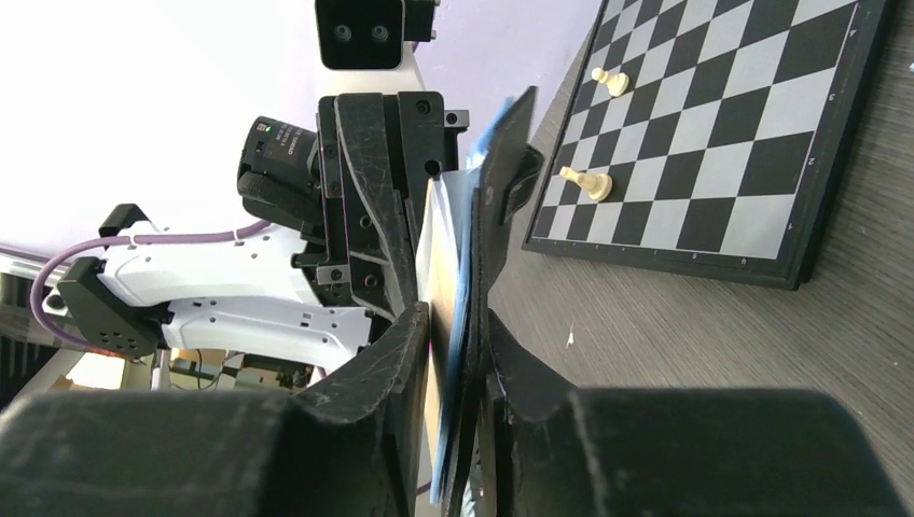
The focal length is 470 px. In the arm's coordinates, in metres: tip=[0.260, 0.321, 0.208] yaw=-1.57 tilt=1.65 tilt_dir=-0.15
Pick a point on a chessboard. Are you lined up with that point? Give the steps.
Chessboard: at (718, 142)
Where the gripper would land if it went straight down: (803, 439)
Offset right in the picture ≈ 0.055 m (as if seen from straight overhead; perspective puts the point's pixel left of the landing spot)
Offset up in the picture ≈ 0.176 m
Picture right, in the arm's axes = (cos(yaw), sin(yaw)) = (cos(-1.57), sin(-1.57)) = (0.001, -1.000)
Picture up, in the arm's axes = (-sin(yaw), cos(yaw)) = (1.000, 0.001)
Move = offset right · picture right + offset up · picture up = 0.055 · (0.001, -1.000) + 0.176 · (1.000, 0.001) = (0.176, -0.055) m
New position = tip + move = (0.260, 0.321) + (0.176, -0.055) = (0.436, 0.266) m
Distance to move = √(0.176² + (-0.055)²) = 0.184 m
Lined up (within 0.02 m)? 0.184 ≥ 0.02, so no
